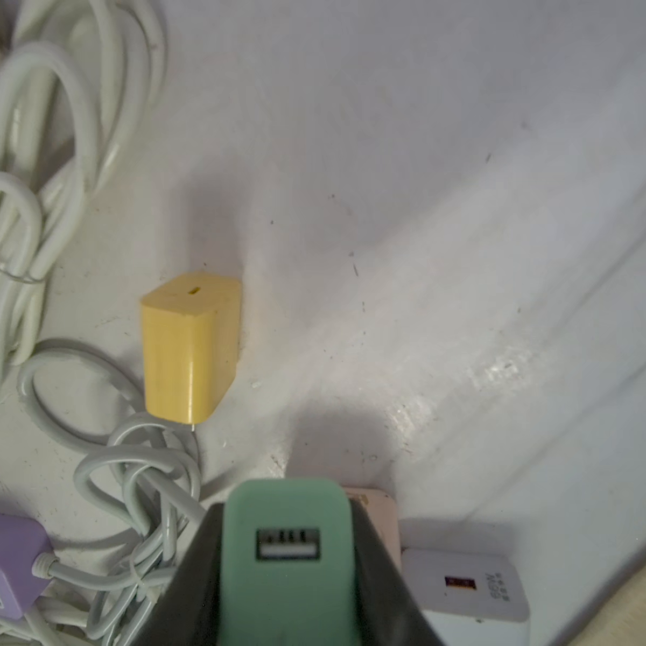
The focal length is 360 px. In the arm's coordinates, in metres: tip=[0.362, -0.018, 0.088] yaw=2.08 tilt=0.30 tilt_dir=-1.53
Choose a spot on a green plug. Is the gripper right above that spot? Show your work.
Green plug: at (289, 592)
Spot straight below the gripper: (329, 385)
Gap right in the image ≈ 0.007 m (measured in the arm's xy plane; from this camera angle, the point appears left of the landing spot)
Gap up in the image ≈ 0.008 m (measured in the arm's xy plane; from this camera angle, the point appears below the landing spot)
Image right, in the arm's axes = (cos(yaw), sin(yaw)) = (cos(2.08), sin(2.08)) = (-0.487, 0.873)
Image up, in the arm's axes = (-sin(yaw), cos(yaw)) = (-0.873, -0.487)
Move = gap right · image right + gap up · image up = 0.007 · (-0.487, 0.873) + 0.008 · (-0.873, -0.487) = (-0.010, 0.002) m
Target = tip + move = (0.362, -0.018) + (-0.010, 0.002) = (0.352, -0.016) m
Distance to move = √((-0.010)² + 0.002²) = 0.010 m
Lined up (within 0.02 m)? 0.010 < 0.02, so yes
